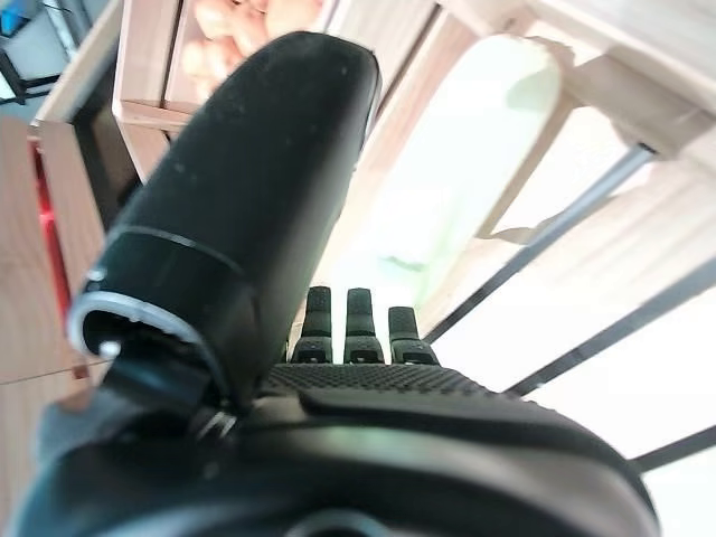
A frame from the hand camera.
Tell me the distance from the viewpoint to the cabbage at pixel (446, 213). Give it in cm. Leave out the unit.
23.0
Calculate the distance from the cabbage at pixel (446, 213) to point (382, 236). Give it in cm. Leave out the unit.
4.8
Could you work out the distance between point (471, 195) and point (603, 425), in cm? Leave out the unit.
18.6
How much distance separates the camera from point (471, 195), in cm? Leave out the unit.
22.4
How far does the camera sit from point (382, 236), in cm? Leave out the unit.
24.8
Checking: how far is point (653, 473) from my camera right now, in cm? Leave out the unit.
21.5
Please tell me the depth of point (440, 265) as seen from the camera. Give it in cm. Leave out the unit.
24.3
